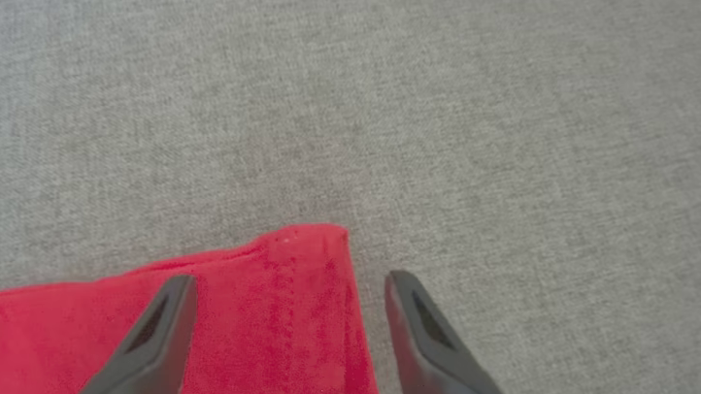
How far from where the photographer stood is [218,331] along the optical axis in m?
0.118

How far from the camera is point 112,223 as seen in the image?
12.5cm

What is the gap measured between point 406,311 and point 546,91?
3.79 inches

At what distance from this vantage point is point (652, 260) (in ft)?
0.464

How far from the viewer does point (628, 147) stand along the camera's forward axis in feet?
0.502

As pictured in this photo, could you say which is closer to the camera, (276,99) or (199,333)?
(199,333)

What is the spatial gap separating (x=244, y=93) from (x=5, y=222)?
0.250 ft

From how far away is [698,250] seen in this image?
145mm

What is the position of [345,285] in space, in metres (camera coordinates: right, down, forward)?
(-0.002, 0.023, 0.125)

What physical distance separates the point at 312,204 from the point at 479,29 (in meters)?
0.081

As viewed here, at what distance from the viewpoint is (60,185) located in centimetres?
12.7

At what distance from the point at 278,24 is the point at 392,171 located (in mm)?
61

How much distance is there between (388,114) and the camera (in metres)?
0.146

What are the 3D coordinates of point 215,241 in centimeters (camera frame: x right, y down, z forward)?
(-3.7, 1.2, 12.6)

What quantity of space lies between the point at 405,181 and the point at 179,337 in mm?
76

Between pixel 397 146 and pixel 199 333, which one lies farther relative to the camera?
pixel 397 146

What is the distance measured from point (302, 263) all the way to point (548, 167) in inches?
3.07

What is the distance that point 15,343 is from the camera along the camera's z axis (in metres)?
0.109

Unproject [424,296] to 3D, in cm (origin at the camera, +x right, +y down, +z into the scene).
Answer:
(1.5, 2.0, 9.8)

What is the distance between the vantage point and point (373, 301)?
4.94 inches
